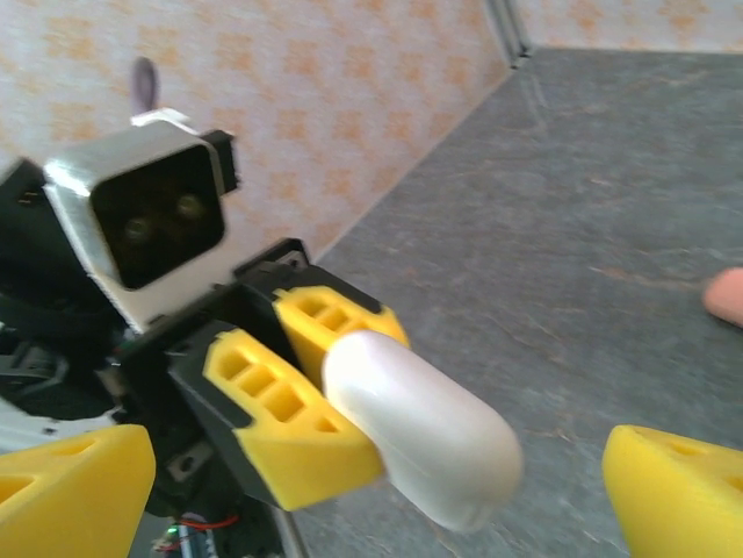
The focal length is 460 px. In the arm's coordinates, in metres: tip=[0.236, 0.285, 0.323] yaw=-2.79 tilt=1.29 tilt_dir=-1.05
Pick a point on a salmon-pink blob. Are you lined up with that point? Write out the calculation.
Salmon-pink blob: pixel (726, 297)
Where the gripper would land if lowered straight down: (435, 488)
Gap right in the picture ≈ 0.146 m
Gap up in the picture ≈ 0.192 m
Picture right, in the arm's axes = (cos(yaw), sin(yaw)) = (cos(-2.79), sin(-2.79)) = (-0.939, -0.344)
Picture up, in the arm's axes = (-sin(yaw), cos(yaw)) = (0.344, -0.939)
Move = gap right × picture right + gap up × picture up = 0.146 × (-0.939, -0.344) + 0.192 × (0.344, -0.939) = (-0.071, -0.231) m
New position = tip + move = (0.236, 0.285) + (-0.071, -0.231) = (0.165, 0.054) m
Distance to move = √((-0.071)² + (-0.231)²) = 0.242 m
Lined up (within 0.02 m)? 0.242 ≥ 0.02, so no
